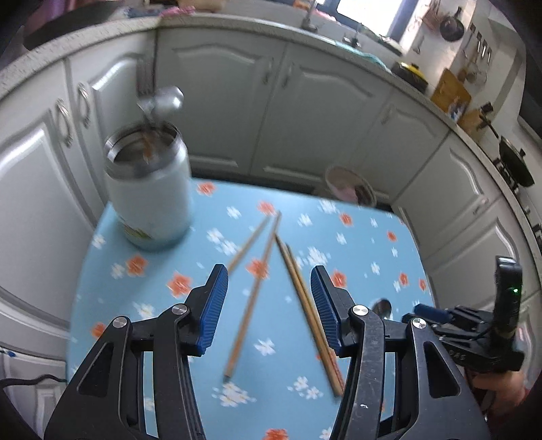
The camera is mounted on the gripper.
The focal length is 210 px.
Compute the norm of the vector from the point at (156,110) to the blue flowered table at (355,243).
13.7 inches.
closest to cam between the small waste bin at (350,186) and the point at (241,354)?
The point at (241,354).
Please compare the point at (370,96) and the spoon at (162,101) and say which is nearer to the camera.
The spoon at (162,101).
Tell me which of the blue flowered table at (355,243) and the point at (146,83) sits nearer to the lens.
The point at (146,83).
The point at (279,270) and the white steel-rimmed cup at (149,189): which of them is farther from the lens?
The point at (279,270).
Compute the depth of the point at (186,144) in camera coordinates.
33.0 inches.
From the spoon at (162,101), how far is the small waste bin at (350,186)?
37.0 inches.
